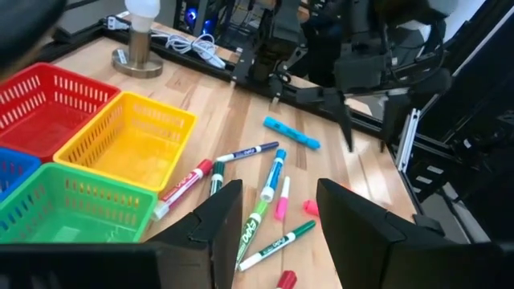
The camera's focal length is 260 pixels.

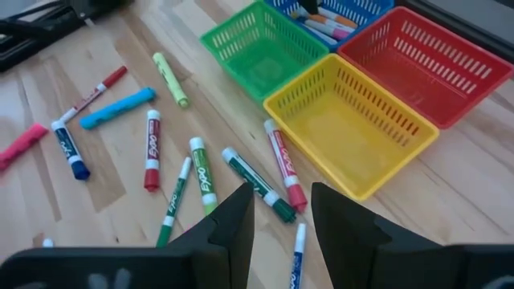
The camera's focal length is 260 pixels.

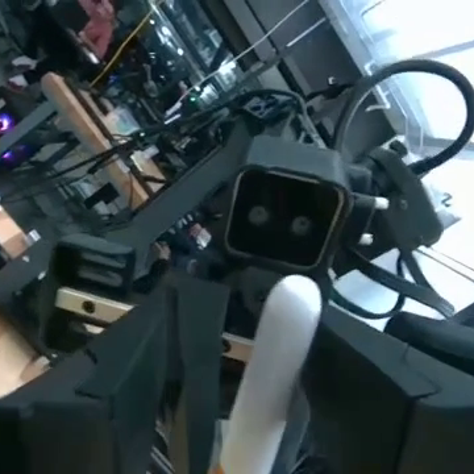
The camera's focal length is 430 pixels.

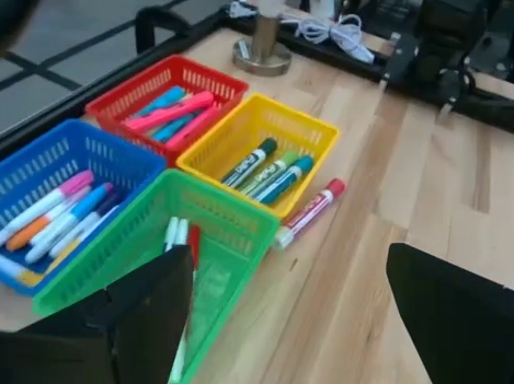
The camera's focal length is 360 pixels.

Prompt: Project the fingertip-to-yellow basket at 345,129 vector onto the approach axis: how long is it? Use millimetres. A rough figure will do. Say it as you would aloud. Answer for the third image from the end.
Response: Two hundred twenty millimetres

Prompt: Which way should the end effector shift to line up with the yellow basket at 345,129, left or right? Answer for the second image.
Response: Right

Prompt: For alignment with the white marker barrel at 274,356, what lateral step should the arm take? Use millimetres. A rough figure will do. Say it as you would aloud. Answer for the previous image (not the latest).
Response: Six millimetres to the right

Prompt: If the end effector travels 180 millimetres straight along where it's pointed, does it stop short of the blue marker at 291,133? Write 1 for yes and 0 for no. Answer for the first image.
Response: 1

